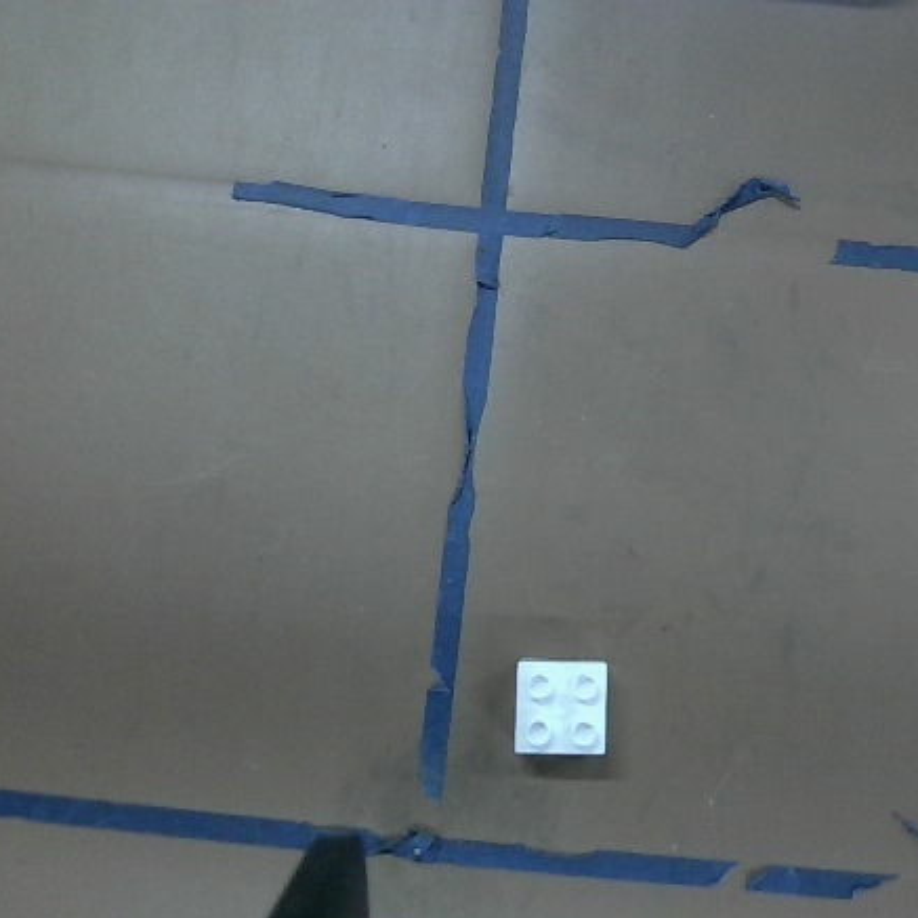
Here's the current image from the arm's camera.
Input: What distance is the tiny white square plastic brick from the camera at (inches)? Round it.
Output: 13 inches.
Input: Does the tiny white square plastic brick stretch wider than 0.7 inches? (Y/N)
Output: Y.
